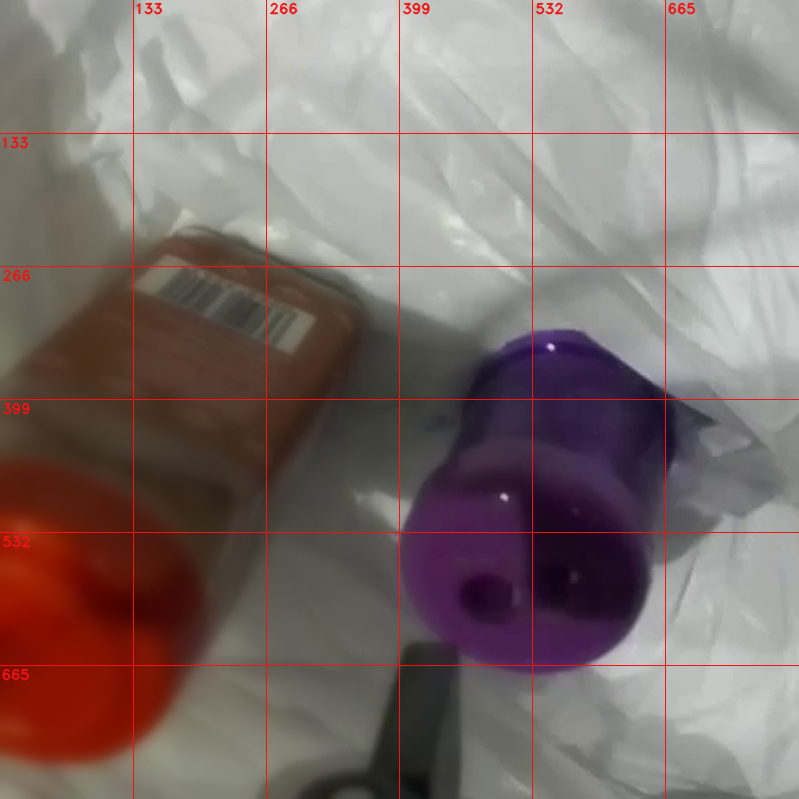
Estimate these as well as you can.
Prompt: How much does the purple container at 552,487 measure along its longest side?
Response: approximately 6.5 centimetres

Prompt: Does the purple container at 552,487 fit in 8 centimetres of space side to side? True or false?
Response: true

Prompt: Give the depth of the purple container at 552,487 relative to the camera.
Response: approximately 19.2 centimetres

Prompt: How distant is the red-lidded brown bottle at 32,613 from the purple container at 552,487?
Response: approximately 8.1 centimetres

